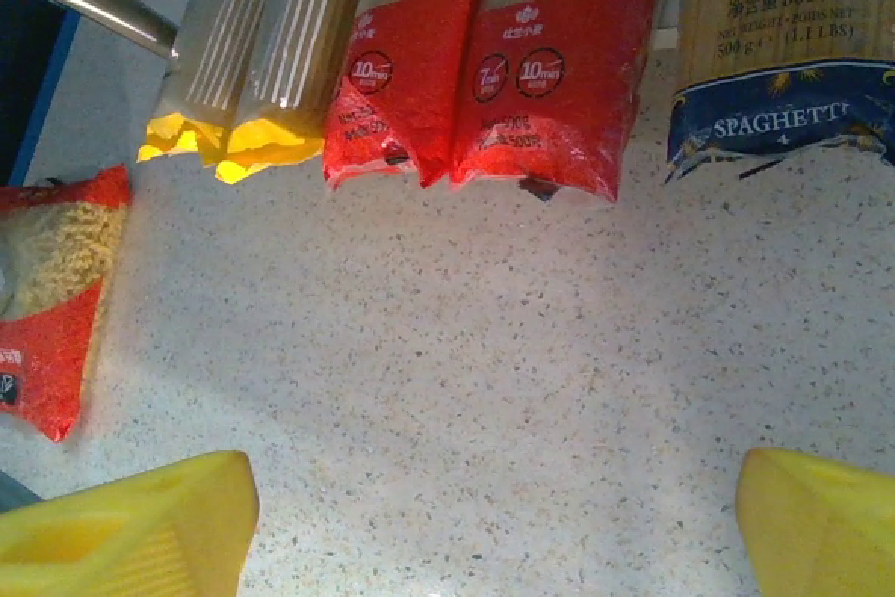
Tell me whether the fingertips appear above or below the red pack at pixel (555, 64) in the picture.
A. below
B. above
A
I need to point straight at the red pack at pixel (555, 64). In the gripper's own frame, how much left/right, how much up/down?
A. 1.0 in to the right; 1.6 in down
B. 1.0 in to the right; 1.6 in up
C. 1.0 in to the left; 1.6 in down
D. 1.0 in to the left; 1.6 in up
B
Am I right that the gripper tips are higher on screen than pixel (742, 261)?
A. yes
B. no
B
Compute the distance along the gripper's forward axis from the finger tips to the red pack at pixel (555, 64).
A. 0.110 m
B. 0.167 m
B
